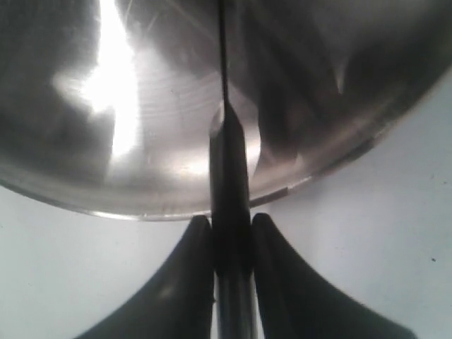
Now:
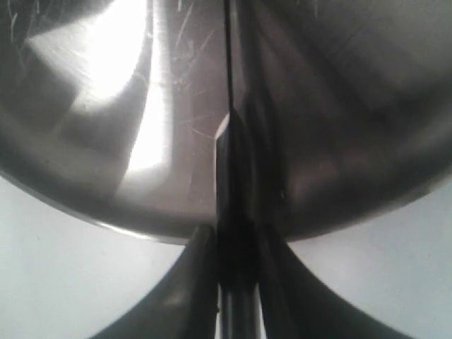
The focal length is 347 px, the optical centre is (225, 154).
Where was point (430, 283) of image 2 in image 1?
[377, 253]
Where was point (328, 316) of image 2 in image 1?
on the gripper
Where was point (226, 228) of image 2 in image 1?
on the gripper
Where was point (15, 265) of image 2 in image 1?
out of view
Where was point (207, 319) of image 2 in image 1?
on the gripper
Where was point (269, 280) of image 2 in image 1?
on the gripper
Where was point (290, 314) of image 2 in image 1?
on the gripper
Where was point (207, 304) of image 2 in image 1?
on the gripper
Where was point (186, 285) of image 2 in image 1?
on the gripper
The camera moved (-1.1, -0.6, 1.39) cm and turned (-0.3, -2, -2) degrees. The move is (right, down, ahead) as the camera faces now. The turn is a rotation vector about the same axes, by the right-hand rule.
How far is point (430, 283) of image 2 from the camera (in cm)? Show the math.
Same point in image 1: (377, 253)
Lens distortion: small
Corrected for the turn = (377, 253) rotated by (0.3, 2, 2) degrees = (388, 258)
Parallax in x = 388 - 430 = -42 px
Pixels from centre = 388 - 225 = 163 px
Depth = (focal length * move right - pixels from centre * move ahead) / parallax = (347 * (-1.1) - 163 * 1.39) / (-42) = (-381.7 - 226.57) / (-42) = -608.27 / (-42) = 14.5 cm
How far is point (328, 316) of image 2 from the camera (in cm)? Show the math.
Same point in image 1: it moves with the camera, so can't triangulate
Depth ~ 6.3 cm
